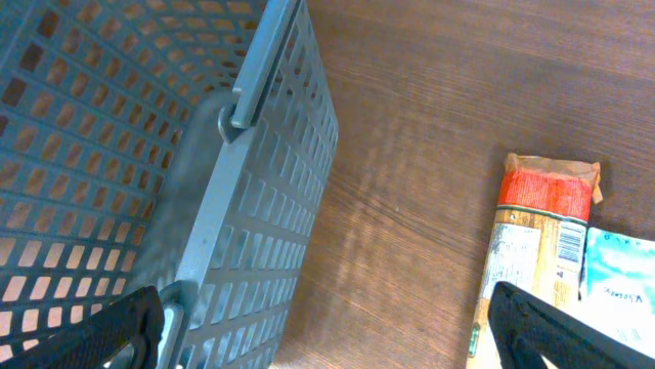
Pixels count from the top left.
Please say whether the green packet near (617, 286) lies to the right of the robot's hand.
yes
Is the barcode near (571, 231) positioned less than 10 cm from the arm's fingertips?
no
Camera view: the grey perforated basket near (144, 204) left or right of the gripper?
left
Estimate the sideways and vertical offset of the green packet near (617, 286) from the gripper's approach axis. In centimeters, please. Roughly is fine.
right by 28, then down by 16
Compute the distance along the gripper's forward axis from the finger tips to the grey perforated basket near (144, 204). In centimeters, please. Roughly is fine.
32
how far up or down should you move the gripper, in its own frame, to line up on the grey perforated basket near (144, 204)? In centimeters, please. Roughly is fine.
down by 15
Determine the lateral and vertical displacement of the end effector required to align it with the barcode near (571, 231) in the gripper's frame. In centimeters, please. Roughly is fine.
right by 24, then down by 11
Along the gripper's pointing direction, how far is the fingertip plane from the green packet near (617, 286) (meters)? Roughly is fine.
0.18
